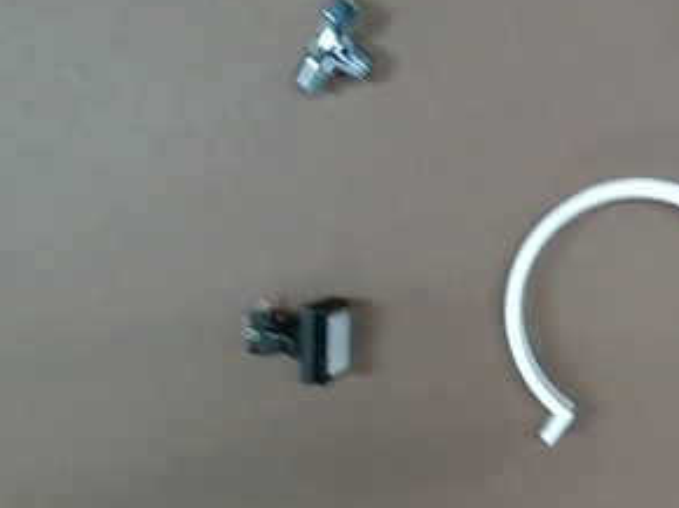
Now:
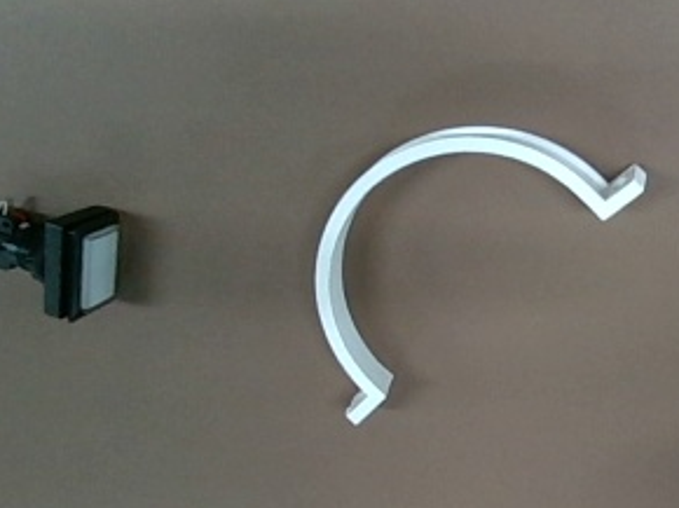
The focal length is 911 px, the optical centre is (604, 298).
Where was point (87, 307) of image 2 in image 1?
[332, 374]
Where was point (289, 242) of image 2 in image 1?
[481, 300]
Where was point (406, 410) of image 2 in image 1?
[589, 432]
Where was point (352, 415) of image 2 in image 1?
[546, 440]
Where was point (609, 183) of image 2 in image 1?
out of view
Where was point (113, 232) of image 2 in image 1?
[346, 313]
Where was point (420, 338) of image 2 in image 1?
[592, 365]
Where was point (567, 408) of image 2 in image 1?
out of view
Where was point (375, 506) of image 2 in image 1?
out of view
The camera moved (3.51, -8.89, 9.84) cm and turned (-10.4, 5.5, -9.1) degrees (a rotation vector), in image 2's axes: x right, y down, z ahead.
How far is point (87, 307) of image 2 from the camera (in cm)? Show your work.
Same point in image 1: (332, 374)
Lens distortion: small
Without the rotation = (332, 374) rotated by (10.4, -5.5, 9.1) degrees = (236, 155)
Parallax in y = 155 − 307 = -152 px
Pixels from centre = 155 − 298 = -143 px
Depth = (focal length × move down − pixels from centre × move ahead) / parallax = (911 × (-8.89) − (-143) × 9.84) / (-152) = (-8098.79 − (-1407.12)) / (-152) = -6691.67 / (-152) = 44.0 cm
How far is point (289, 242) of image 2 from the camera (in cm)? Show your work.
Same point in image 1: (481, 300)
Lens distortion: small
Without the rotation = (481, 300) rotated by (10.4, -5.5, 9.1) degrees = (402, 104)
Parallax in y = 104 − 242 = -138 px
Pixels from centre = 104 − 298 = -194 px
Depth = (focal length × move down − pixels from centre × move ahead) / parallax = (911 × (-8.89) − (-194) × 9.84) / (-138) = (-8098.79 − (-1908.96)) / (-138) = -6189.83 / (-138) = 44.9 cm
